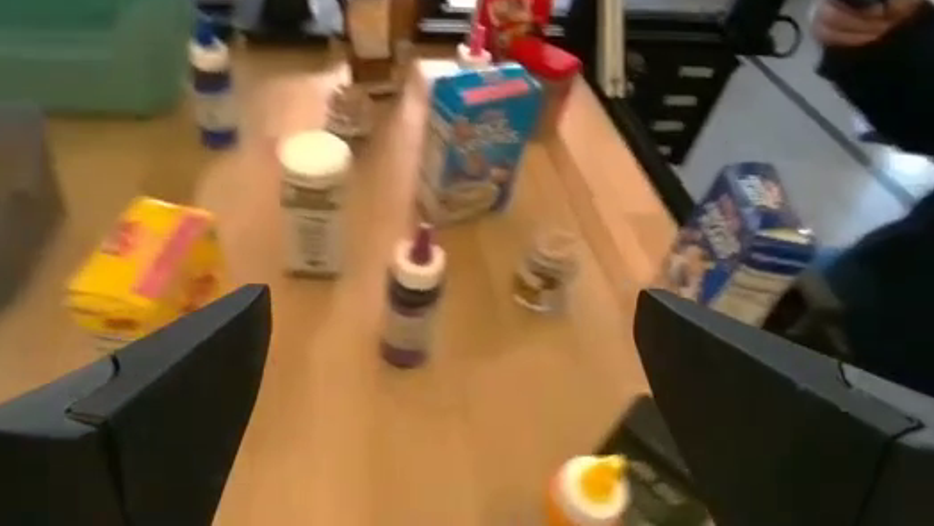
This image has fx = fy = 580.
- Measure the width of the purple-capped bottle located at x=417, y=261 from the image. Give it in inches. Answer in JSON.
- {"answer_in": 1.2}
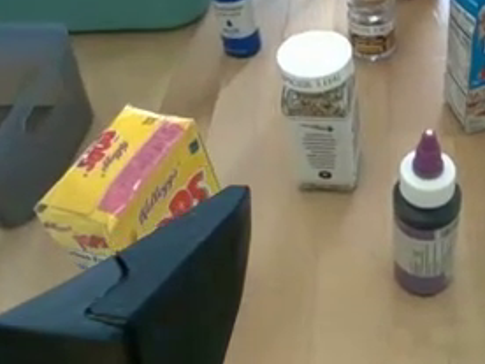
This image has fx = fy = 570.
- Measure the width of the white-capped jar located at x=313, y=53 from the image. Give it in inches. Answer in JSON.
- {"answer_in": 1.8}
